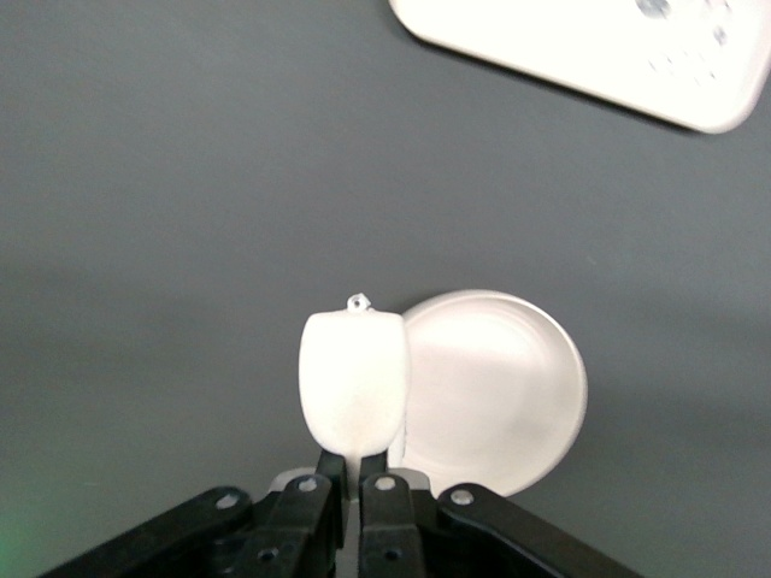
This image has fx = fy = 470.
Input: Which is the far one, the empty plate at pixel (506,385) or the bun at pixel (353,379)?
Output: The empty plate lies farther out.
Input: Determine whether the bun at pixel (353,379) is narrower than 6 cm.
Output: yep
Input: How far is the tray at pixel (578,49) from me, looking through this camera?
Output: Roughly 36.1 cm.
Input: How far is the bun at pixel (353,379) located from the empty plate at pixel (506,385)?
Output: The distance is about 31.3 cm.
